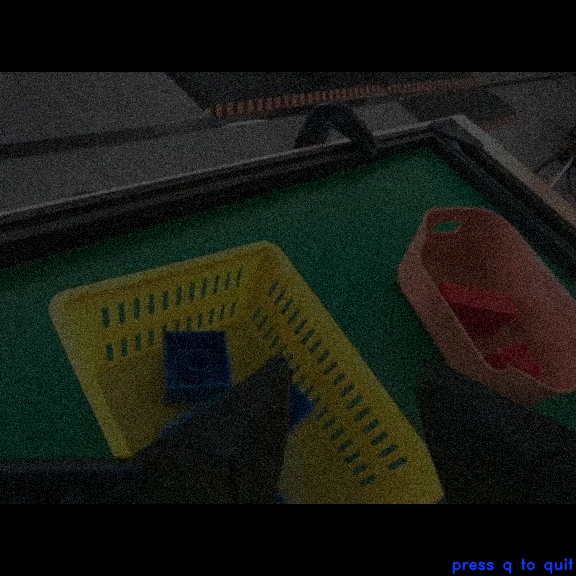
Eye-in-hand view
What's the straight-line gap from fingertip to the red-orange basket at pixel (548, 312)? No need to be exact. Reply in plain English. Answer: Distance is 0.28 metres.
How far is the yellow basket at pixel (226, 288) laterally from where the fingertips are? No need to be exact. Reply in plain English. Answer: 0.06 metres left, approximately.
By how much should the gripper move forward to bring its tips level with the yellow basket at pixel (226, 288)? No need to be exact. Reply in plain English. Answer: 0.12 metres from the fingertips.
